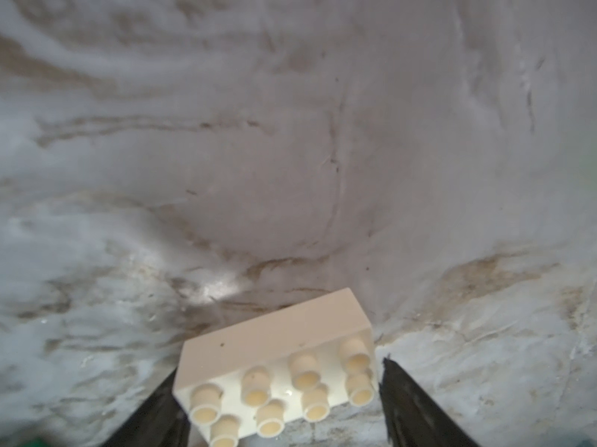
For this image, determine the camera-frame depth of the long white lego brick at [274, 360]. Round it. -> About 0.07 metres
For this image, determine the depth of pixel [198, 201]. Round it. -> About 0.07 metres
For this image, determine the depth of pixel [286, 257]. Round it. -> About 0.09 metres
